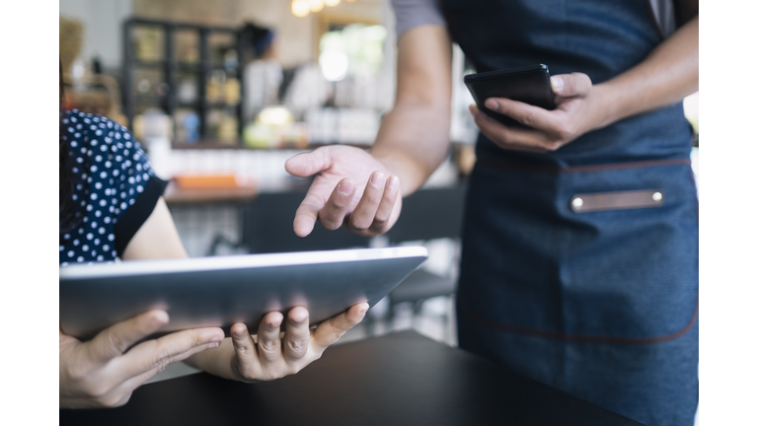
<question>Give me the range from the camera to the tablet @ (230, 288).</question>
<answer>19.5 inches.</answer>
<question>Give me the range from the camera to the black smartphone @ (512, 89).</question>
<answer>28.2 inches.</answer>
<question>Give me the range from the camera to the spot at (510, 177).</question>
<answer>35.3 inches.</answer>
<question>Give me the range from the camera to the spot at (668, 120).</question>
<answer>33.0 inches.</answer>
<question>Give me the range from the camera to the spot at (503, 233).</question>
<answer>35.7 inches.</answer>
